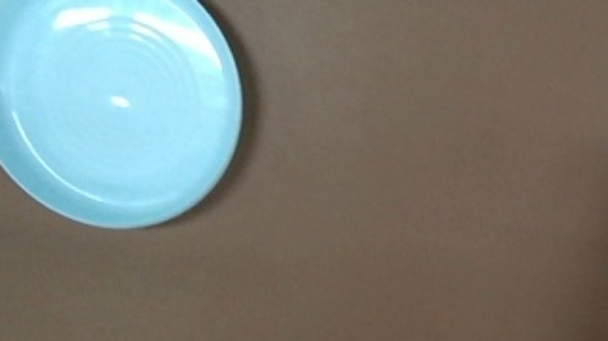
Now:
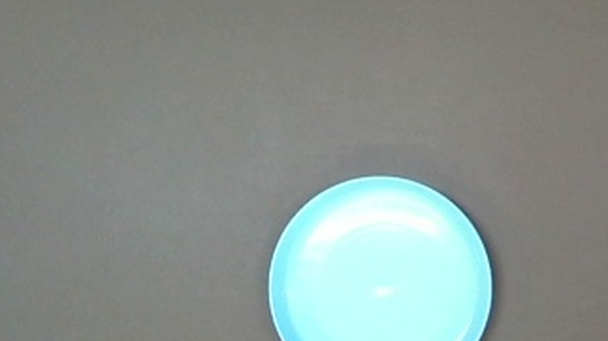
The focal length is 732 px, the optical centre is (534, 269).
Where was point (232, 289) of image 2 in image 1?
out of view
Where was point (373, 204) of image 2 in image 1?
out of view
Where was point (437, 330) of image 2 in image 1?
[177, 155]
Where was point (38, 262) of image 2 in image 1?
out of view
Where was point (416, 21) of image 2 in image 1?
out of view
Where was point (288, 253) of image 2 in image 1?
out of view
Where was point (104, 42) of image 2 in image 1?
out of view
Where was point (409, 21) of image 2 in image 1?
out of view
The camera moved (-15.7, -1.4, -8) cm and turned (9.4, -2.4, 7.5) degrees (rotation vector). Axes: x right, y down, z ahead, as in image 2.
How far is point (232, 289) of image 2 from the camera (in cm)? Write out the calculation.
In image 1: out of view, so can't triangulate
Estimated depth ~ 62.4 cm
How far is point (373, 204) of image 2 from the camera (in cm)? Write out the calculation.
In image 1: out of view, so can't triangulate
Estimated depth ~ 61.7 cm
